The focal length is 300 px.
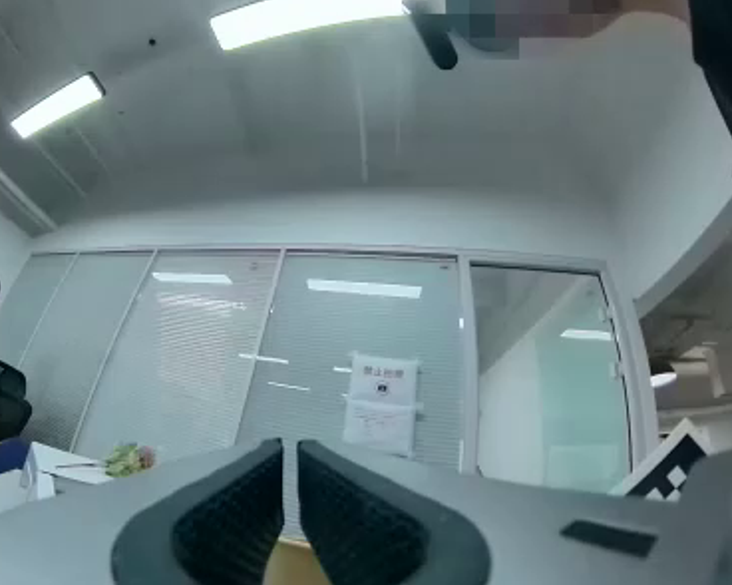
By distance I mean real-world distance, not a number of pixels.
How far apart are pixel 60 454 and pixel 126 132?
11.490 feet

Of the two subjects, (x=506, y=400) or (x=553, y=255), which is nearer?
(x=506, y=400)

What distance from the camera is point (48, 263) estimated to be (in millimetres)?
2206

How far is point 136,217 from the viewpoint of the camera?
7.683ft

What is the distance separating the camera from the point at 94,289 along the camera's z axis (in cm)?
196.2

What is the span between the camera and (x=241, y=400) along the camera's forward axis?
1.513 metres

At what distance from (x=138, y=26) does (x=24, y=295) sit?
3128mm

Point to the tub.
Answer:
(305, 572)

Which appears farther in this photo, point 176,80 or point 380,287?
point 176,80

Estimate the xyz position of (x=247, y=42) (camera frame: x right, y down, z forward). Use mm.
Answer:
(-562, -1366, 1249)

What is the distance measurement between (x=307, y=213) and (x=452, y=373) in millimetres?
1457

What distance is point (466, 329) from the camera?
5.563ft

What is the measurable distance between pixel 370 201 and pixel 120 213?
8.511 ft

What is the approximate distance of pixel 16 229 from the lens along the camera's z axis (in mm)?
2186

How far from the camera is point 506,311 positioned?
5.969 ft

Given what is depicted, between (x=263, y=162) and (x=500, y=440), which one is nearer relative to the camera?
(x=500, y=440)

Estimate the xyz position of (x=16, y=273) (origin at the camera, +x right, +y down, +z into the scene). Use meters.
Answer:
(-4.350, -0.234, 2.197)

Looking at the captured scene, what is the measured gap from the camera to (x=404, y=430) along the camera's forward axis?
56.84 inches
